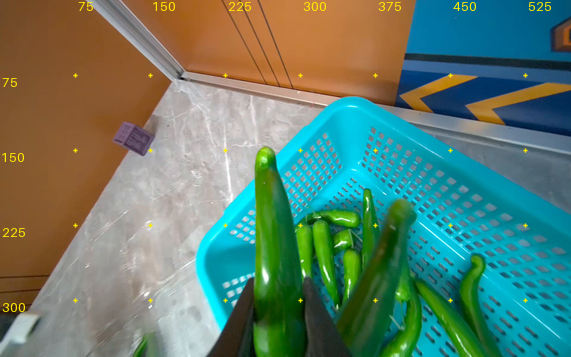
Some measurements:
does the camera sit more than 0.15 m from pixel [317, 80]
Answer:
Yes.
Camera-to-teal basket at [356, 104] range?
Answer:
0.220 m from the camera.
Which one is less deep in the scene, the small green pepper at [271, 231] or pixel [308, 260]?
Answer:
The closer one is the small green pepper at [271, 231].
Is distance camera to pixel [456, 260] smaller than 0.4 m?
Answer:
Yes.
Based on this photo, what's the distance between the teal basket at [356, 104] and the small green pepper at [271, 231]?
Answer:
Around 0.190 m.
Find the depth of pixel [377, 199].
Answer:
Looks like 0.275 m.
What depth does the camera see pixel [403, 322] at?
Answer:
0.206 m.
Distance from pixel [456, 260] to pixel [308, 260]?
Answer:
The distance is about 0.165 m.
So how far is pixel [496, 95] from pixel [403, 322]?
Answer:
They're about 0.273 m apart.
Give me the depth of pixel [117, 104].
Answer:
Estimated at 0.529 m.
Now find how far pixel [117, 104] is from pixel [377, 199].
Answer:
The distance is about 0.651 m.
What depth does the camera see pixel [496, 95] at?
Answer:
I'd estimate 0.244 m.
